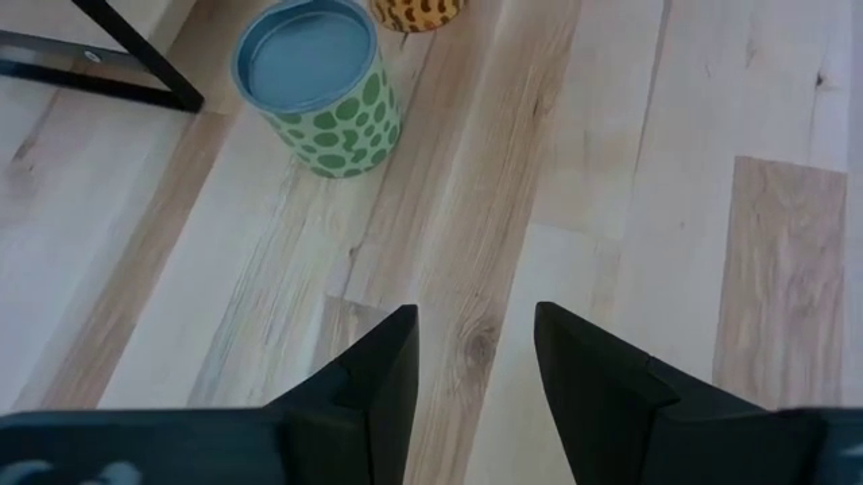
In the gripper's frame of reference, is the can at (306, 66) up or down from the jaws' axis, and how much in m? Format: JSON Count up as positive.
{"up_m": 0.065}
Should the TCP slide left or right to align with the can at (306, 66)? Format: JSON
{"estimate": "left"}
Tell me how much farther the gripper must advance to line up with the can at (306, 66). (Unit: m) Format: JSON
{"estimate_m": 0.110}
